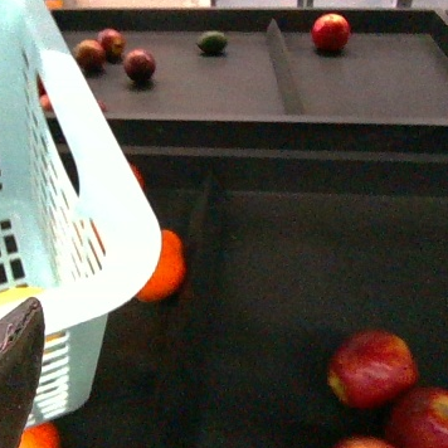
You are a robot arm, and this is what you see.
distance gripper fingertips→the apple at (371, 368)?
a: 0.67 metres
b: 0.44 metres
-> b
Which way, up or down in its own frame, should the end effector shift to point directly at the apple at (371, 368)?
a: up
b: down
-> b
